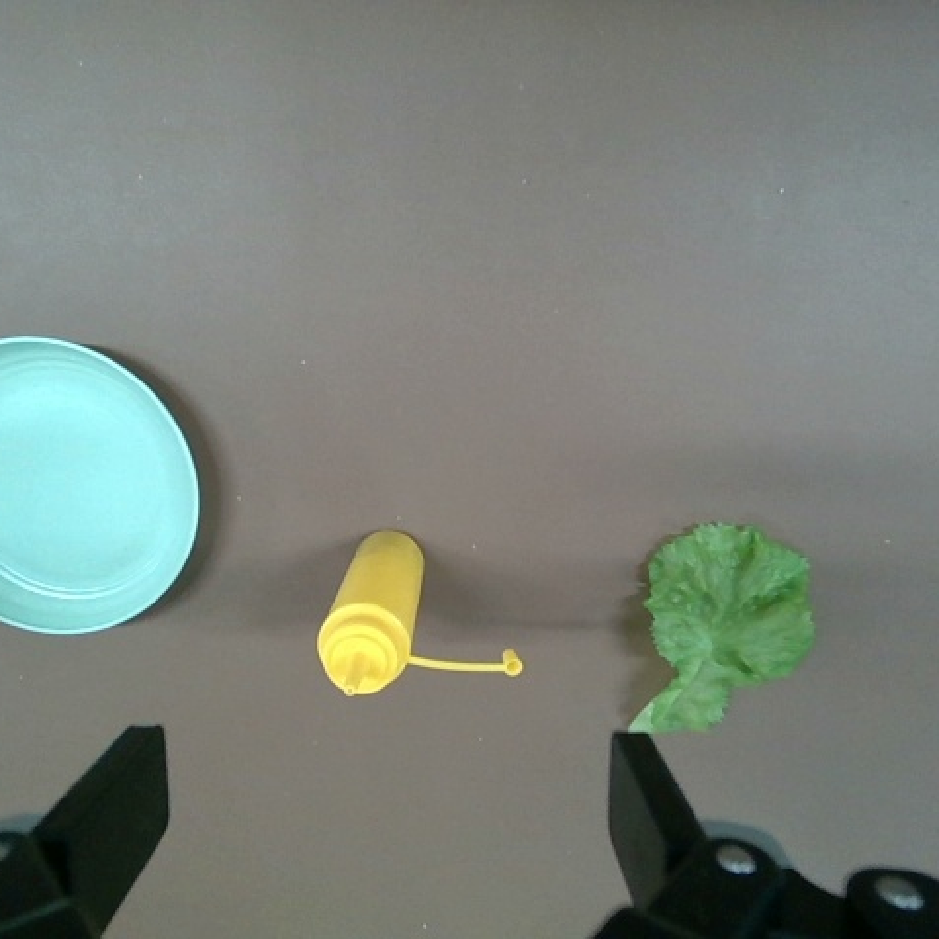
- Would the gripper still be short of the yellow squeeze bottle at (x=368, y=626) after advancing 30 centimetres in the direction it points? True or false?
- false
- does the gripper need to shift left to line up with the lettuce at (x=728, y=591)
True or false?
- false
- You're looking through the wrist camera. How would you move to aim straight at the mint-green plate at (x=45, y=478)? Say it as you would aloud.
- left by twenty-five centimetres and up by two centimetres
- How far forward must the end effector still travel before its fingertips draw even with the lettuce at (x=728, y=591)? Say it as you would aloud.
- thirty-four centimetres
